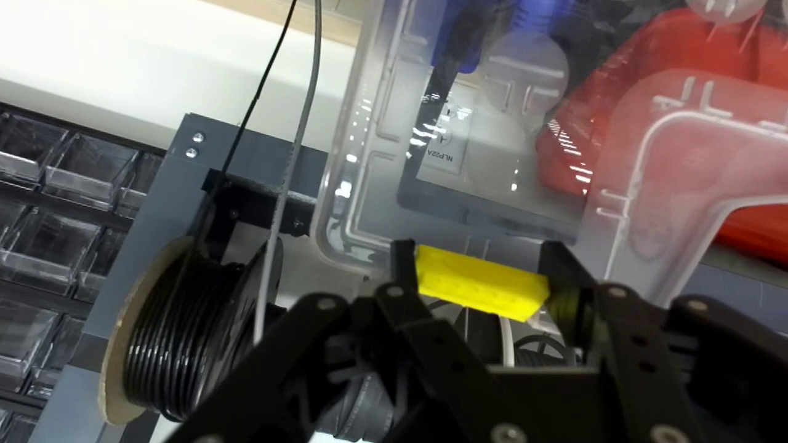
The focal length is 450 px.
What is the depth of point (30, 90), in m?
0.49
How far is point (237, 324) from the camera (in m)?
0.27
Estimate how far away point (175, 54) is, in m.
0.53
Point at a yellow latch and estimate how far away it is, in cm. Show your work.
Pixel: (482, 282)
Edge pixels: (472, 309), (485, 260)
Span in pixels = √((485 − 472)² + (309 − 260)²) = 51 px
Physical span ≈ 1.8 cm
Depth = focal length × physical span / span in pixels = 450 × 1.8 / 51 = 15.9 cm
